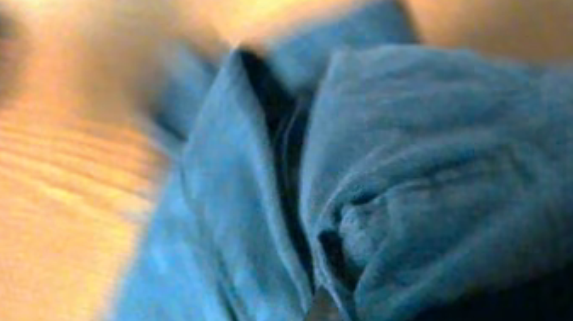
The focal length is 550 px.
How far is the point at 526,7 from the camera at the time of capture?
30.1 centimetres

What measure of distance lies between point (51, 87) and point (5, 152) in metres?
0.083

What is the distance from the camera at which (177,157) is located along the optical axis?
432 millimetres

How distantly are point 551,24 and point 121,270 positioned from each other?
356 mm

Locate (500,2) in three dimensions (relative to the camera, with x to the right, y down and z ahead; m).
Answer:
(0.128, -0.094, 0.311)

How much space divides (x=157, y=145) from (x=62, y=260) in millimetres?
133

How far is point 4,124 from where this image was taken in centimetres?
60.6

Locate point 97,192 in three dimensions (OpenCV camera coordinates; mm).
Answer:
(-156, 26, 491)

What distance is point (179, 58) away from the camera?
0.468 metres

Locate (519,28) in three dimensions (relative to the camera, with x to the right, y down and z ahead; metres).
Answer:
(0.135, -0.077, 0.301)

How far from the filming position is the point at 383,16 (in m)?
0.353

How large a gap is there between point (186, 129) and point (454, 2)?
0.228m

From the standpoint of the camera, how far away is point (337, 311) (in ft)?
0.274

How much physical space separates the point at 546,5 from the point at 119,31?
1.255 feet

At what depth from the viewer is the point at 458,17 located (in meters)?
0.325

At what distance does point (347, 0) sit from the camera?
378 mm

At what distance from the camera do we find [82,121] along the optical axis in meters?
0.529

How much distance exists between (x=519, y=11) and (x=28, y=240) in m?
0.459
